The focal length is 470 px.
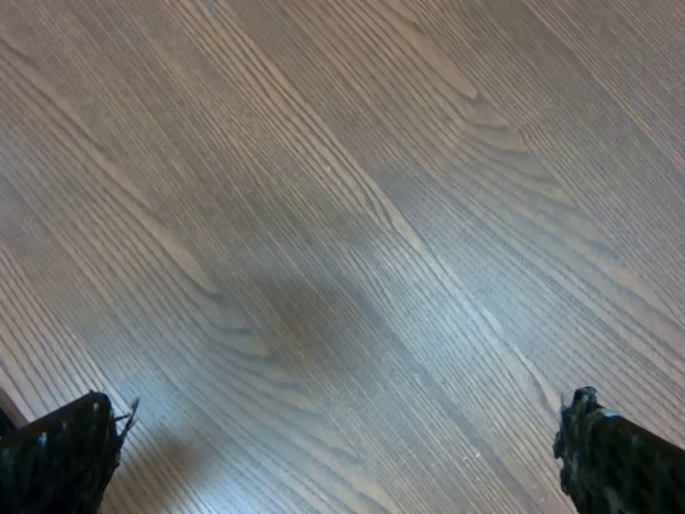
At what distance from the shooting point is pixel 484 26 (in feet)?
1.36

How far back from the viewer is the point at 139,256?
400mm

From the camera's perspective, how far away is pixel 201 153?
407 mm

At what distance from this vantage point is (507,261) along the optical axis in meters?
0.40

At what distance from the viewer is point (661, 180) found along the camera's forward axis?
406 millimetres

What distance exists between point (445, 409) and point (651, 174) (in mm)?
276

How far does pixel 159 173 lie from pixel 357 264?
0.19 m

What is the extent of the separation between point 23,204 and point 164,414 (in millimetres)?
220

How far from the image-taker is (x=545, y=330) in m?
0.40

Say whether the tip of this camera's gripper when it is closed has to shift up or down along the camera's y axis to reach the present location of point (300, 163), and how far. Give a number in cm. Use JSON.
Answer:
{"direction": "up", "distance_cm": 11.6}

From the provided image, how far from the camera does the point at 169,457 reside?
0.39 m

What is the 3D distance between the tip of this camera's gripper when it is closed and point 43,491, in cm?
5.3

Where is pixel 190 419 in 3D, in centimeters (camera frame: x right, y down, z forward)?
(-12.8, 13.7, 39.0)

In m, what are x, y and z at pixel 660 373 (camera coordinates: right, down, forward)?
(0.274, 0.100, 0.393)

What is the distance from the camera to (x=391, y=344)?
15.54 inches

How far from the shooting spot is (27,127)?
40.8 centimetres

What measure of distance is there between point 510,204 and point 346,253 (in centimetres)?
15.0

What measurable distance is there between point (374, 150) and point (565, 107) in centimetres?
17.6

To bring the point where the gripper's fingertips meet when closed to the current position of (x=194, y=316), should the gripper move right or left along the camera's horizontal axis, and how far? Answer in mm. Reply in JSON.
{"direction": "left", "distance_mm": 126}

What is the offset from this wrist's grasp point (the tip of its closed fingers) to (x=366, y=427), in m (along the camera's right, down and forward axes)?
(0.020, 0.110, 0.295)

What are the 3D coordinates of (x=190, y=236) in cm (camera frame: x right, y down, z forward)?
(-13.1, -1.8, 40.1)

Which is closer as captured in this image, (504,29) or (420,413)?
(420,413)

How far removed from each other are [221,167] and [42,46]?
198 mm
